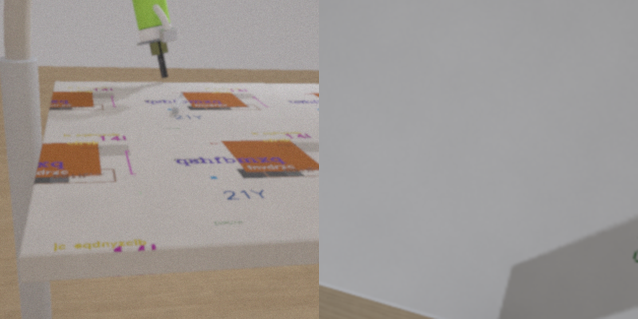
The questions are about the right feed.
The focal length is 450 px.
(1) Estimate, in the real 3D scene, the distance from the spot at [595, 201] to the spot at [606, 114].
Solution: 1.8 cm
(2) How far is the spot at [607, 272] located from the spot at [636, 127]?
Solution: 3.2 cm
(3) Distance from the spot at [444, 193] to the spot at [551, 227]?
Solution: 2.5 cm
(4) quick q: the spot at [606, 114] under 19 cm from the cam?
Solution: yes
(5) Looking at this photo, what's the depth of the spot at [595, 201]?
Solution: 9.6 cm
(6) Depth estimate for the spot at [607, 272], please.
Solution: 9.7 cm
(7) From the camera, how far is the spot at [551, 227]?
Solution: 9.8 cm
